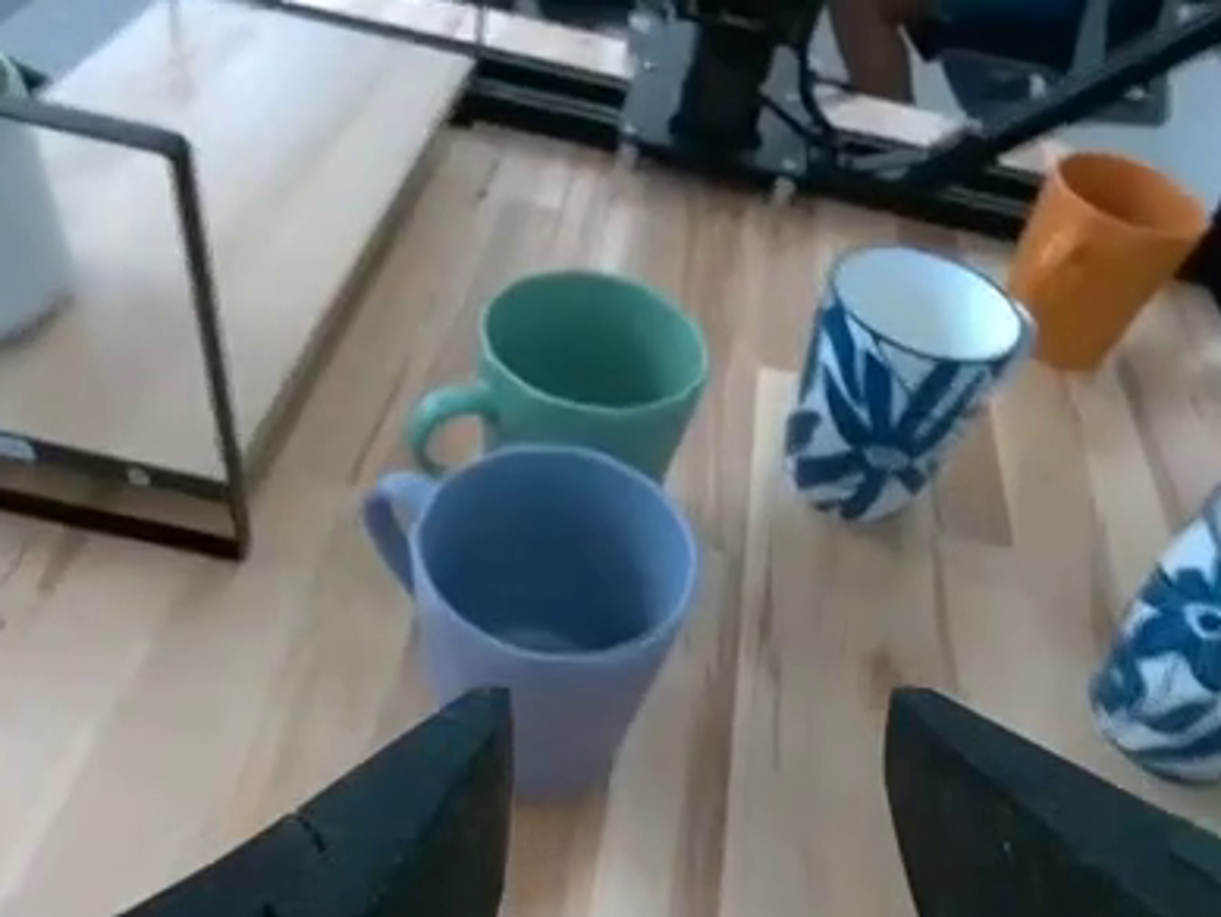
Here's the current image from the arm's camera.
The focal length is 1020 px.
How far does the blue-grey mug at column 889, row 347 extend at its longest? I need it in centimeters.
12.2 cm
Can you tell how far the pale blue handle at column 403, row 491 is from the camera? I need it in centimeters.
33.7 cm
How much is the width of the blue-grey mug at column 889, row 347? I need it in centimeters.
7.6 cm
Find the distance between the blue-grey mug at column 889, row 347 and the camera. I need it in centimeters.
40.5 cm
